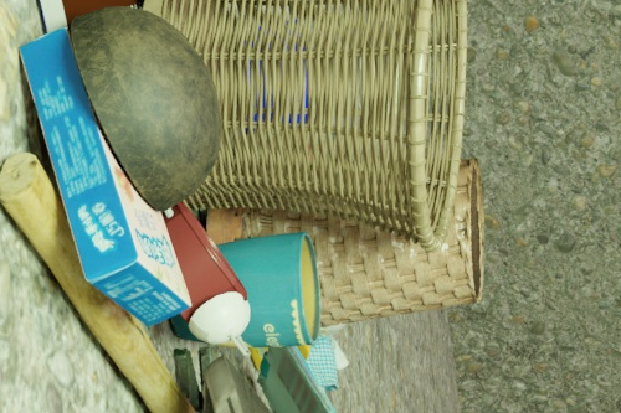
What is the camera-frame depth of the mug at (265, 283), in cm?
86.5
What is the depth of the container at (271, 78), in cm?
112.0
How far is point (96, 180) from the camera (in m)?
0.626
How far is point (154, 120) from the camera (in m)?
0.624
